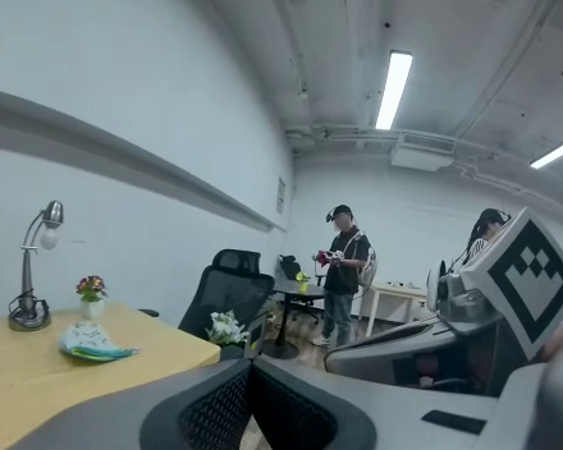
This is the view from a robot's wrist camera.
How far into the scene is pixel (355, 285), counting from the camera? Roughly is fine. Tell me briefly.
Approximately 6 ft.
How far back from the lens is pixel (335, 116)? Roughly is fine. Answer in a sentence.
It's 10 ft away.
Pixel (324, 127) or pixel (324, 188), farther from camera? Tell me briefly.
Pixel (324, 188), I'd say.
